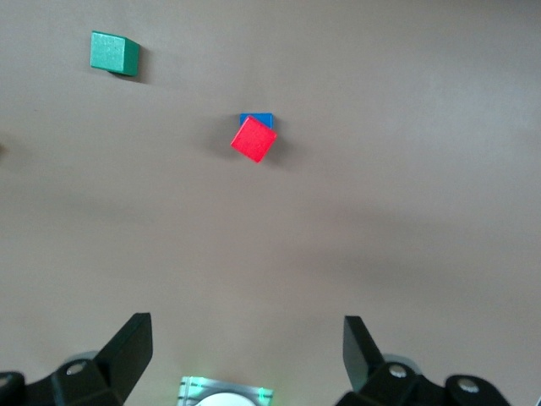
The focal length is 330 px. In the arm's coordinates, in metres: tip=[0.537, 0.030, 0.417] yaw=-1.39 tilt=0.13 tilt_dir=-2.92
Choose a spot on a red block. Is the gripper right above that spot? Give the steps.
Red block: at (254, 139)
Going straight down, the gripper lands at: (262, 180)
Error right in the image ≈ -0.008 m
Error up in the image ≈ 0.076 m
Image right, in the arm's axes = (cos(yaw), sin(yaw)) = (cos(-1.39), sin(-1.39)) = (0.180, -0.984)
Image up, in the arm's axes = (-sin(yaw), cos(yaw)) = (0.984, 0.180)
Move = error right * image right + error up * image up = -0.008 * (0.180, -0.984) + 0.076 * (0.984, 0.180) = (0.073, 0.022) m
Goal = tip + move = (0.537, 0.030) + (0.073, 0.022) = (0.610, 0.052) m
Distance to move = sqrt(0.073^2 + 0.022^2) = 0.076 m
Lined up (within 0.02 m)? 0.076 >= 0.02, so no
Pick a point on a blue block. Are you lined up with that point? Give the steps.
Blue block: at (264, 117)
Going straight down, the gripper lands at: (262, 180)
Error right in the image ≈ 0.005 m
Error up in the image ≈ 0.105 m
Image right, in the arm's axes = (cos(yaw), sin(yaw)) = (cos(-1.39), sin(-1.39)) = (0.180, -0.984)
Image up, in the arm's axes = (-sin(yaw), cos(yaw)) = (0.984, 0.180)
Move = error right * image right + error up * image up = 0.005 * (0.180, -0.984) + 0.105 * (0.984, 0.180) = (0.104, 0.014) m
Goal = tip + move = (0.537, 0.030) + (0.104, 0.014) = (0.641, 0.044) m
Distance to move = sqrt(0.104^2 + 0.014^2) = 0.105 m
Lined up (within 0.02 m)? 0.105 >= 0.02, so no
